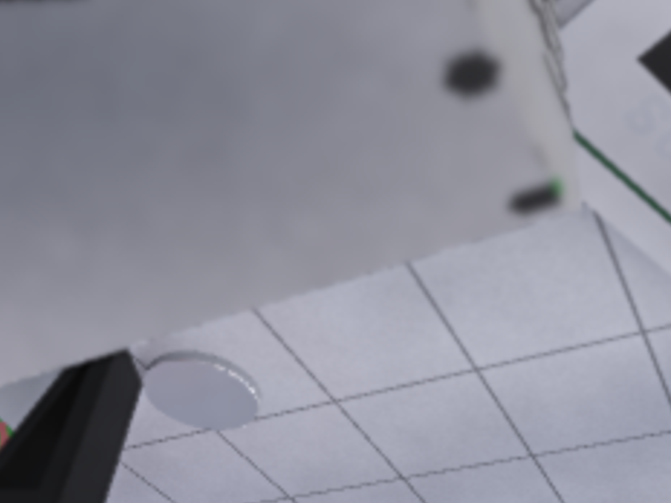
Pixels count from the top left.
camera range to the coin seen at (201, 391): 12 centimetres.
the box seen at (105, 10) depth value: 4 centimetres.
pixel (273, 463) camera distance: 14 centimetres.
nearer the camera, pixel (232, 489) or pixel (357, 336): Pixel (357, 336).
